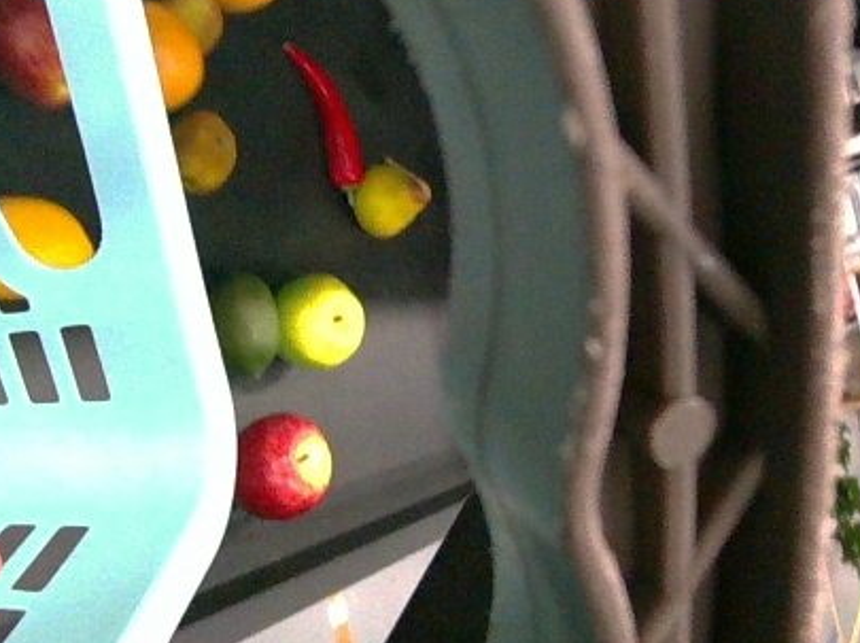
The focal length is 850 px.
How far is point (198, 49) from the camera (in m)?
0.63
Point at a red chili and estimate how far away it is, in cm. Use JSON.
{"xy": [340, 136], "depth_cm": 82.4}
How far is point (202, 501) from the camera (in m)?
0.24
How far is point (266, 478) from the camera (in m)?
0.62
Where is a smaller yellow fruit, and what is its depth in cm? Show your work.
Position in the image: (202, 136)
Opposite edges: (196, 110), (216, 189)
Size in pixels = √((216 - 196)² + (189 - 110)²) = 81 px
Physical size ≈ 6.2 cm
Distance from the camera = focal length × physical size / size in pixels = 850 × 6.2 / 81 = 65.1 cm
